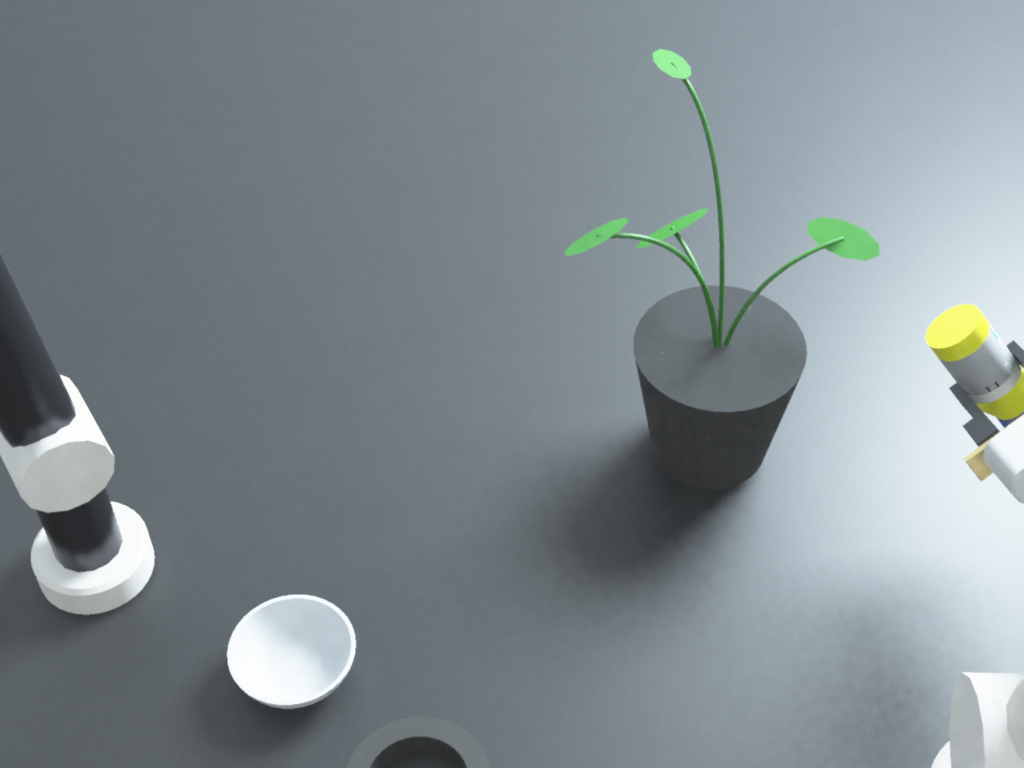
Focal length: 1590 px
Depth-wise, which is further back, the bottle seen at <979, 361> or pixel <582, 16>?
Answer:
pixel <582, 16>
Find the distance between the bowl seen at <291, 651> and the camera.
Answer:
around 1.26 m
Tell me which of pixel <735, 305> and pixel <67, 169> is more distant from the lens.
Answer:
pixel <67, 169>
From the camera, how far is pixel <177, 385>?
Answer:
around 1.46 m
Depth estimate for pixel <269, 701>, please.
Answer:
around 1.20 m
Is pixel <405, 449> in excess of 3 m from the lens? (Y/N)
Answer:
N
what depth is pixel <636, 305> at
Answer:
around 1.51 m
Pixel <582, 16> to the bottle seen at <979, 361>, how far?
Answer:
around 0.79 m
